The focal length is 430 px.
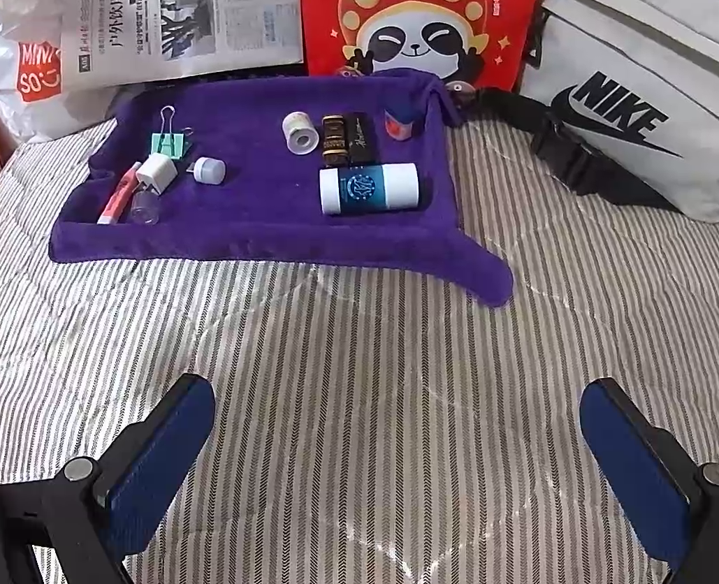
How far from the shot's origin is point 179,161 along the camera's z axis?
1.260 ft

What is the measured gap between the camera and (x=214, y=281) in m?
0.315

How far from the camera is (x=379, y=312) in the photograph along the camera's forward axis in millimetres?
296

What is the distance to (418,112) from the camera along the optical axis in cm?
37.2

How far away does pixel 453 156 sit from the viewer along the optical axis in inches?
14.97

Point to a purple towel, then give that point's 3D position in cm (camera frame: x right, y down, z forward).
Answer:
[250,235], at (-7.6, -3.9, 29.2)

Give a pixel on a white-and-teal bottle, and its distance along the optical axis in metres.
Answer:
[369,191], 0.313 metres

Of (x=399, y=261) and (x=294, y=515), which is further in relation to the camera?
(x=399, y=261)

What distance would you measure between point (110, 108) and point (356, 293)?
40.8cm

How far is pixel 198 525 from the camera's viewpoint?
0.725ft

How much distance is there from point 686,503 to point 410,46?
0.424 m

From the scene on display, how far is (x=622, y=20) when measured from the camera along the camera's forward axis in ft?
0.882

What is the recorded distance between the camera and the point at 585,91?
1.096ft

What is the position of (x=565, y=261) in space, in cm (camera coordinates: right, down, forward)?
(16.2, -2.2, 31.2)

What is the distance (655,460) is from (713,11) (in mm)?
379

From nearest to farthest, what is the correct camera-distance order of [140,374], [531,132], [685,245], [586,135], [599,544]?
[599,544] → [140,374] → [685,245] → [586,135] → [531,132]

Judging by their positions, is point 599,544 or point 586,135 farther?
point 586,135

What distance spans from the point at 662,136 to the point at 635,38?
0.305 feet

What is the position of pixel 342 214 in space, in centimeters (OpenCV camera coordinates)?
(-1.4, -6.1, 33.8)
